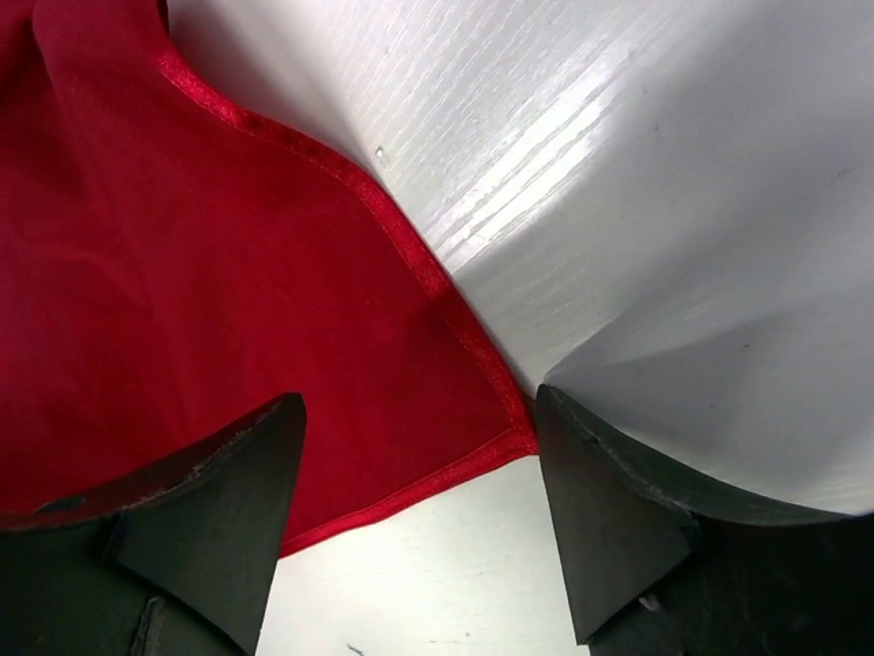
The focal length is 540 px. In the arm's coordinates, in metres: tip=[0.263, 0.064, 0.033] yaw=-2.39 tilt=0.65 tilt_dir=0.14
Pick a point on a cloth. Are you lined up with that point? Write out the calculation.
Cloth: at (201, 263)
Going straight down, the gripper lands at: (448, 375)
Gap right in the picture ≈ -0.095 m
Gap up in the picture ≈ 0.020 m
Picture right, in the arm's axes = (cos(yaw), sin(yaw)) = (cos(-2.39), sin(-2.39)) = (-0.731, -0.683)
Picture up, in the arm's axes = (-sin(yaw), cos(yaw)) = (0.683, -0.731)
Move = gap right * picture right + gap up * picture up = -0.095 * (-0.731, -0.683) + 0.020 * (0.683, -0.731) = (0.083, 0.050) m
Goal = tip + move = (0.263, 0.064) + (0.083, 0.050) = (0.346, 0.114) m
Distance to move = sqrt(0.083^2 + 0.050^2) = 0.097 m
Lined up (within 0.02 m)? 0.097 >= 0.02, so no
